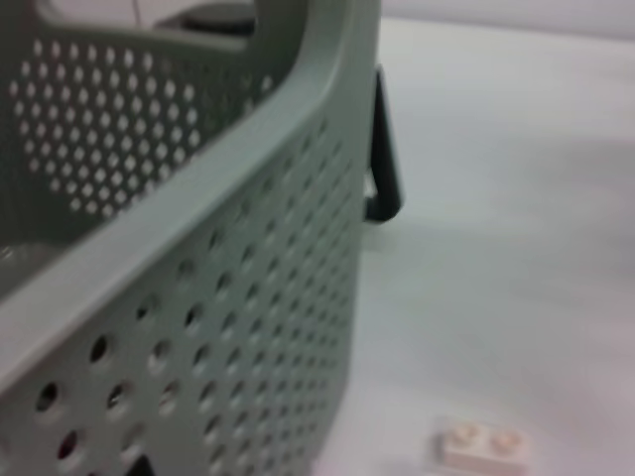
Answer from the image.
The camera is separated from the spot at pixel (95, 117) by 28.8 cm.
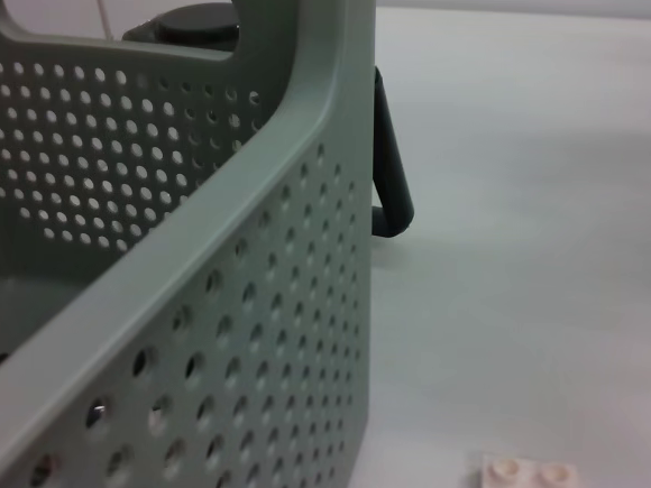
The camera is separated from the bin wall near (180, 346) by 10.8 cm.
